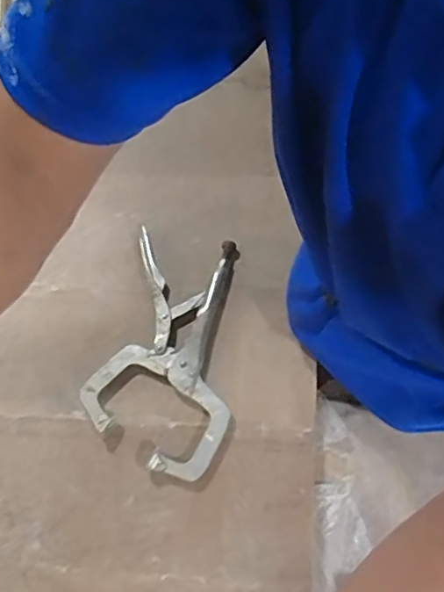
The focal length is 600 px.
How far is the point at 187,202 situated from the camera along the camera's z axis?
770 millimetres

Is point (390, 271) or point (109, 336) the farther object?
point (109, 336)

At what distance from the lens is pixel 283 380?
0.692 metres

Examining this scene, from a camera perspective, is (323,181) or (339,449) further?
(339,449)

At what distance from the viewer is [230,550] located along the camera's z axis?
0.637 metres

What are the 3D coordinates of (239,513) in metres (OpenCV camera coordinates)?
(0.020, 0.236, 0.650)

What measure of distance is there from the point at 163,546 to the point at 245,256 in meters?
0.346

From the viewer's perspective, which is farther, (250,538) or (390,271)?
(250,538)

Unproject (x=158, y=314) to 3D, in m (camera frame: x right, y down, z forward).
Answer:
(-0.075, 0.022, 0.712)

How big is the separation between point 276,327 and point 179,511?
23.3cm

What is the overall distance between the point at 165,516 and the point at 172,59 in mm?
511

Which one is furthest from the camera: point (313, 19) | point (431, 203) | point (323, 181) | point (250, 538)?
point (250, 538)

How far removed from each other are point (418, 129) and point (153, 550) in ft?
1.752

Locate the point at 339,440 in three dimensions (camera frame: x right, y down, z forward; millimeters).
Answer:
(135, 166, 689)

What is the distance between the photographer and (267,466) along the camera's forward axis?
66.3 centimetres

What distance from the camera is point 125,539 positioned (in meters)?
0.645

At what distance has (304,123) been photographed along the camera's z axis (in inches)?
12.63

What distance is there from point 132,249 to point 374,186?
48.6 centimetres

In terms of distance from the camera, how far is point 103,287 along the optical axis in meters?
0.746

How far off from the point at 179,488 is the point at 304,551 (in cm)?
14.9

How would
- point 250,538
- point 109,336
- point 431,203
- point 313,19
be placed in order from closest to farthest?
point 313,19 → point 431,203 → point 250,538 → point 109,336

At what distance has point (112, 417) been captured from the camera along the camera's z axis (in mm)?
690

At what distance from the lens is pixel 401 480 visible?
69.2 centimetres
